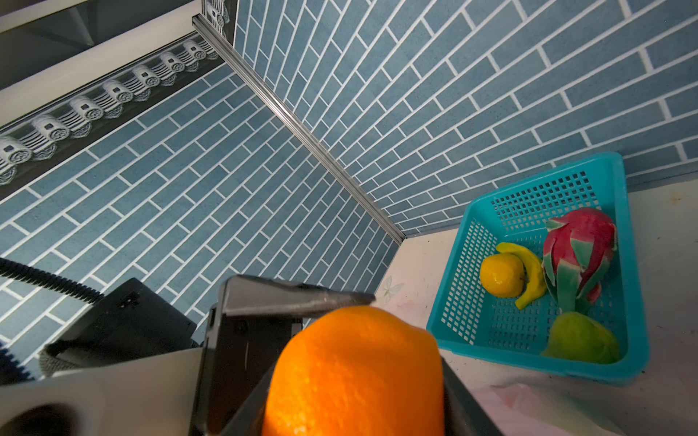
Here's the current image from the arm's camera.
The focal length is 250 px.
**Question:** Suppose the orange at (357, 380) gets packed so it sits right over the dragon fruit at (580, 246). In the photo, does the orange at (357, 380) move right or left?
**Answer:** right

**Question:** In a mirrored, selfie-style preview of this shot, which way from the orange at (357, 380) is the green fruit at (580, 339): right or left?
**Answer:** left

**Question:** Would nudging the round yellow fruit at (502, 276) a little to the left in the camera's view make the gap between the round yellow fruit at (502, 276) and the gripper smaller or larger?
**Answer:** smaller

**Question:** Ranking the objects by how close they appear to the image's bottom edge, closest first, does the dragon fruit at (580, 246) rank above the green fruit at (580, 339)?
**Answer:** no

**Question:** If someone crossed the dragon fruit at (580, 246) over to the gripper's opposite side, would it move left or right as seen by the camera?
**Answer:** left

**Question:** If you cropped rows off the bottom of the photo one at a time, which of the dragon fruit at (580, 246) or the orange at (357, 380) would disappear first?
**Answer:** the orange

